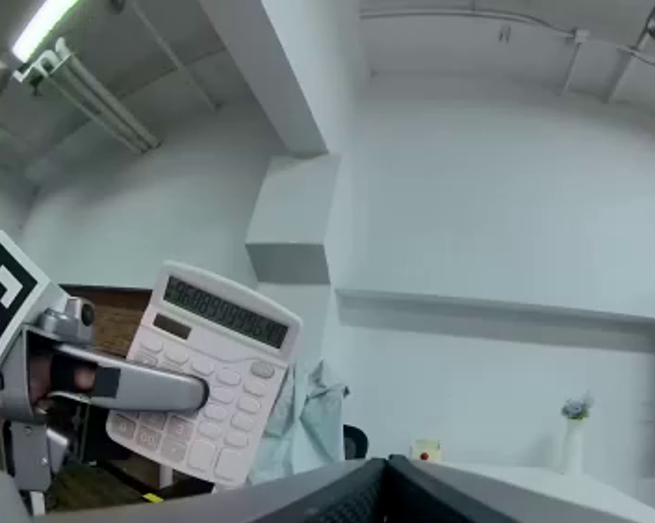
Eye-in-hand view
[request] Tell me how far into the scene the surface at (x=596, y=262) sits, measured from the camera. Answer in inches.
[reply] The distance from the camera to the surface at (x=596, y=262) is 38.1 inches.
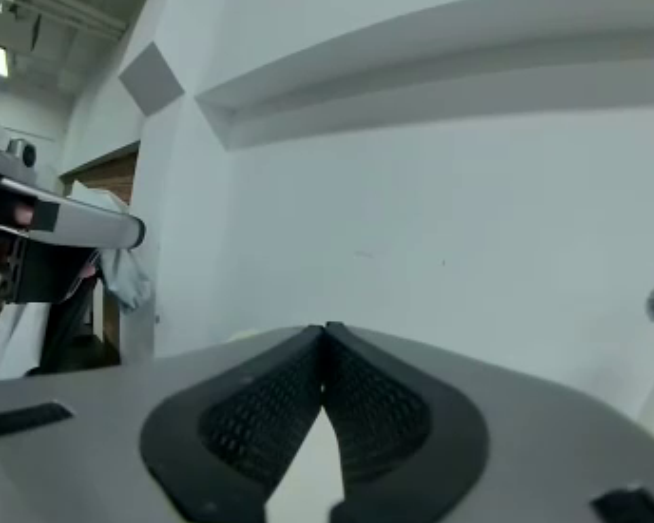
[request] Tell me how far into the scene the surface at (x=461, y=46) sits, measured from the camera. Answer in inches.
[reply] The distance from the camera to the surface at (x=461, y=46) is 17.6 inches.
